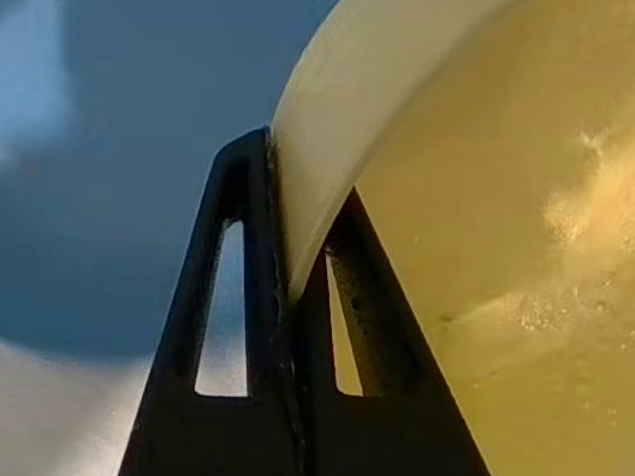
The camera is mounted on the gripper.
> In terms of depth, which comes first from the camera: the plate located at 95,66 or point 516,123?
Point 516,123
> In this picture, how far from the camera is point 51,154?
Approx. 27.2 cm
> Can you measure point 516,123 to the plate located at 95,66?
Approx. 16.4 cm
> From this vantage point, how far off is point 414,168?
Approx. 16.7 cm
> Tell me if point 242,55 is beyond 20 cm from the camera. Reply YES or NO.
YES
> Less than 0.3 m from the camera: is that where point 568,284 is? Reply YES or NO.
YES
